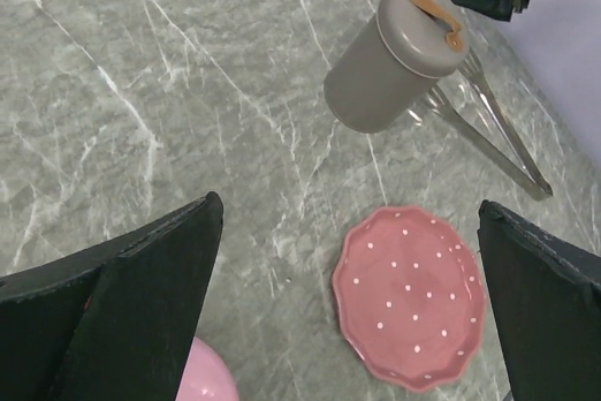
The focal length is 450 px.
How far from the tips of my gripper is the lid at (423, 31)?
The gap between the jaw tips and the lid at (423, 31) is about 0.342 metres.
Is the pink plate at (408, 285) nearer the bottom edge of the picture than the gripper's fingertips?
Yes.
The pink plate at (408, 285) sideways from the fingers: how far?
Compared with the fingertips, the pink plate at (408, 285) sits off to the side by 0.050 metres right.
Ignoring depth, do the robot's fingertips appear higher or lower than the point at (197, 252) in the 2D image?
The robot's fingertips are higher in the 2D image.
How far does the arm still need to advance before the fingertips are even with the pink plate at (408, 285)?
The approach-axis offset between the TCP and the pink plate at (408, 285) is 0.129 metres.
